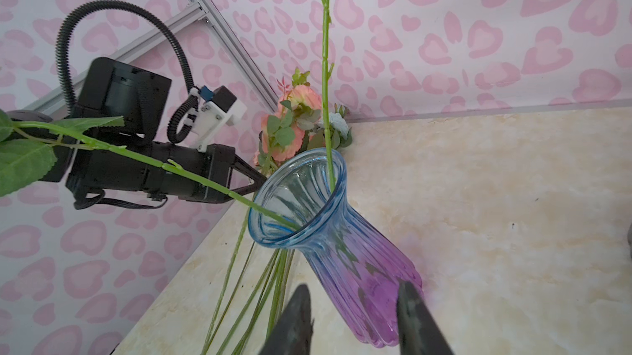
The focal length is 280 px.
fingers to the vase at column 359, row 265 how far
Use a full sentence. The Euclidean distance from the gripper fingertips to the vase at column 359, row 265 is 184 mm.
